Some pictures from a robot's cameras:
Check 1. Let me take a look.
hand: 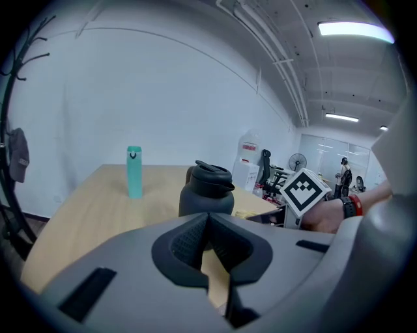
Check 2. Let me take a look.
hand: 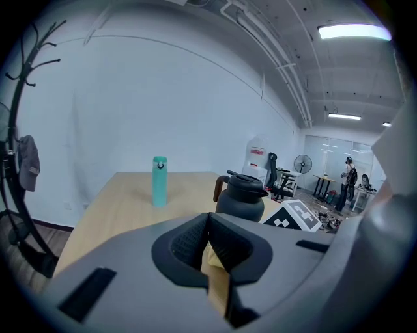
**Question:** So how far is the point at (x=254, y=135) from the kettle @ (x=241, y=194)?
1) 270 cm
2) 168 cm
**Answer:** 2

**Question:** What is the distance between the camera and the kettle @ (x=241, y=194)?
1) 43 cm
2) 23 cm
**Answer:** 2

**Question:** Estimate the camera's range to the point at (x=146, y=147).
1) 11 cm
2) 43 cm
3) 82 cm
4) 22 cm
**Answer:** 3

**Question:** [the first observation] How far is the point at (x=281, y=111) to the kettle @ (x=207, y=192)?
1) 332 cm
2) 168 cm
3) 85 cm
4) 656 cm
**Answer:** 1

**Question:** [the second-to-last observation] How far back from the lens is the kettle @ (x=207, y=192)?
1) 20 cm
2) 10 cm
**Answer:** 1

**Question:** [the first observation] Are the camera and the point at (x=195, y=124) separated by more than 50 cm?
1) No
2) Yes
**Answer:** 2

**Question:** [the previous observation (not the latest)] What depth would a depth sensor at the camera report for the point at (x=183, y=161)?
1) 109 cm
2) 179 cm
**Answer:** 1

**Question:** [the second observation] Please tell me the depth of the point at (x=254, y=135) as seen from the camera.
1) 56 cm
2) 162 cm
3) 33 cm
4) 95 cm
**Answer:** 2

